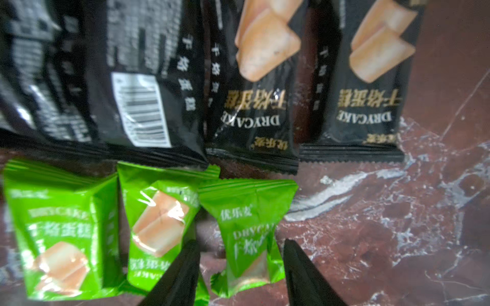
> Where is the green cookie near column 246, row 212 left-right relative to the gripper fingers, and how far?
Right 0.2 centimeters.
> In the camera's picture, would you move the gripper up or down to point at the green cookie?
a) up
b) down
a)
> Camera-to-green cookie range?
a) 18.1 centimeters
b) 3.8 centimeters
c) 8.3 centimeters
c)
